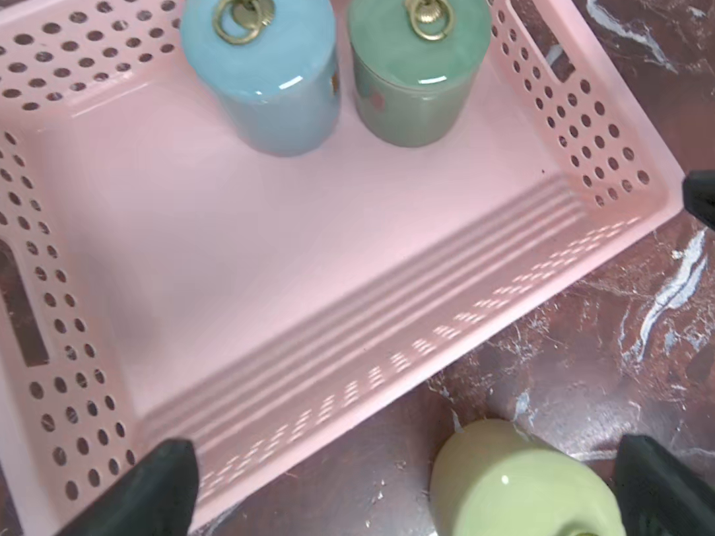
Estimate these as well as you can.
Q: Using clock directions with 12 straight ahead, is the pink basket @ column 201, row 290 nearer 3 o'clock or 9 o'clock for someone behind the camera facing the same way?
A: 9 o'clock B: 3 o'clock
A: A
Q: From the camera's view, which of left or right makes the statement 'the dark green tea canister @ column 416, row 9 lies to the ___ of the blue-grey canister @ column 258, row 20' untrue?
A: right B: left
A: B
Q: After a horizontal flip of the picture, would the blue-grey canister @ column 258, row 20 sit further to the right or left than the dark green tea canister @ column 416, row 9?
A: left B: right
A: B
